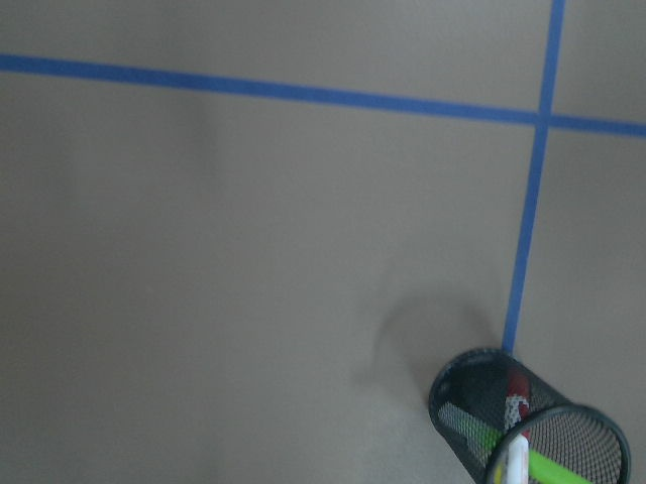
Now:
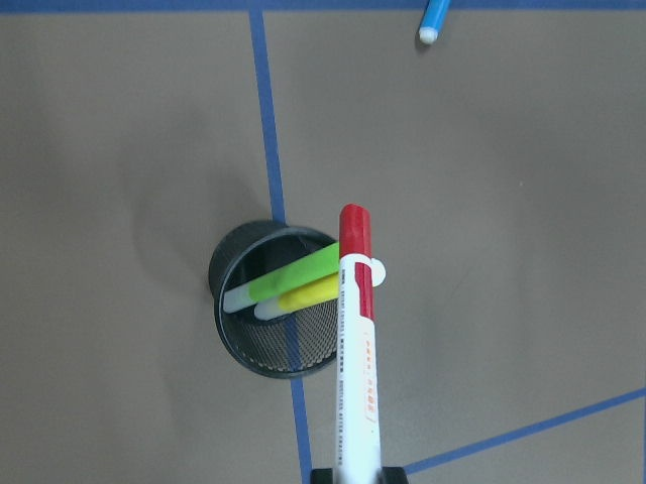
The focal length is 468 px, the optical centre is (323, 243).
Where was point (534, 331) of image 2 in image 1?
out of view
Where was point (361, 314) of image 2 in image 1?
out of view
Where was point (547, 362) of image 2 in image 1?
out of view
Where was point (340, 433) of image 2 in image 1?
out of view
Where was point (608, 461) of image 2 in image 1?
out of view
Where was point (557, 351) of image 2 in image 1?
out of view
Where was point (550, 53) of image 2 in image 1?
out of view
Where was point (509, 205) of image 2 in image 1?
out of view
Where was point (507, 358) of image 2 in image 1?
out of view
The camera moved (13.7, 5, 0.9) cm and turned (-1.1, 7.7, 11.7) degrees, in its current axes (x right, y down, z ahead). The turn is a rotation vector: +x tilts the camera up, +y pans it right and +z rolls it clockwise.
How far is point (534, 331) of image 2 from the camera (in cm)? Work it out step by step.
In image 1: out of view, so can't triangulate
Estimated depth ~ 45.6 cm
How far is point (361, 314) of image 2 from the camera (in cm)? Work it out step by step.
In image 1: out of view, so can't triangulate
Estimated depth ~ 17.5 cm
